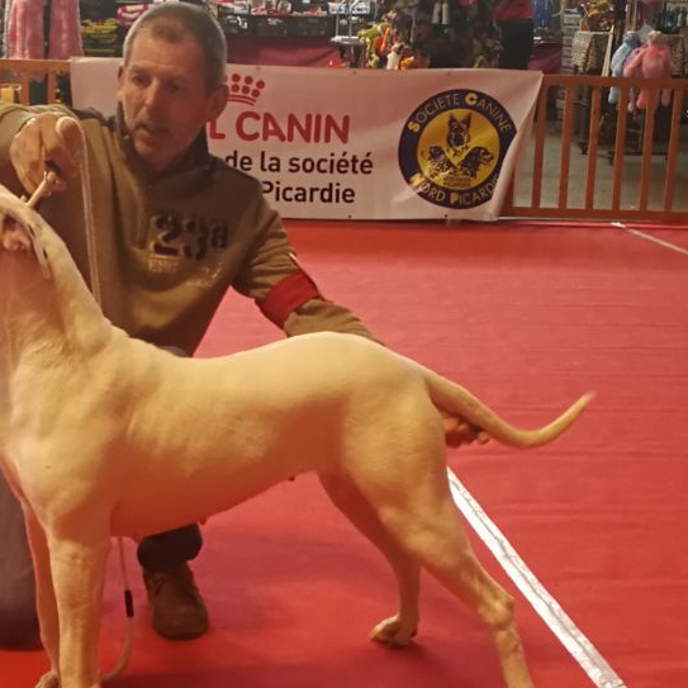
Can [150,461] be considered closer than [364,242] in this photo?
Yes

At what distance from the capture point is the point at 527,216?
9.11 metres

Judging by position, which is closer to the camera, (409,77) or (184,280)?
(184,280)

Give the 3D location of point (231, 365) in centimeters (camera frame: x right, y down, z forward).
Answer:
(-19, 4, 235)

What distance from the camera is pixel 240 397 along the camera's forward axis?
2.30 m

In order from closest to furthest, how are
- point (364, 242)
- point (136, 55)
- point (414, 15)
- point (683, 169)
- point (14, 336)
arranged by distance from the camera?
point (14, 336) < point (136, 55) < point (364, 242) < point (414, 15) < point (683, 169)

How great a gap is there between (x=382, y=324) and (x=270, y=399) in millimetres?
3581

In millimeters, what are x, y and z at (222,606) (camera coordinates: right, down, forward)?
(-267, 577, 3033)

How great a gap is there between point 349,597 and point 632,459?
4.55 ft

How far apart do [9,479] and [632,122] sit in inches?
526

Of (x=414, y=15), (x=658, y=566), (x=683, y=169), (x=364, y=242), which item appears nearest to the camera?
(x=658, y=566)

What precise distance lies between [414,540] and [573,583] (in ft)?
3.27

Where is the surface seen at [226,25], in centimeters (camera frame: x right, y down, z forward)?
(-110, -295, 1298)

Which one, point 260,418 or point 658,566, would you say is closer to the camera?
point 260,418

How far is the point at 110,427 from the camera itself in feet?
7.13

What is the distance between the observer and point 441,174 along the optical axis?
8.70 metres

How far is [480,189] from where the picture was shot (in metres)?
8.81

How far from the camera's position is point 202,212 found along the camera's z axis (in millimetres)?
2802

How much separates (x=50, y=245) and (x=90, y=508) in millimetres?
420

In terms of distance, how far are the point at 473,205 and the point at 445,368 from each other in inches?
149

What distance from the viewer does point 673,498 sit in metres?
3.84

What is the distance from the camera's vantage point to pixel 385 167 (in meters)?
8.59

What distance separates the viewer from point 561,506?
3.77 m
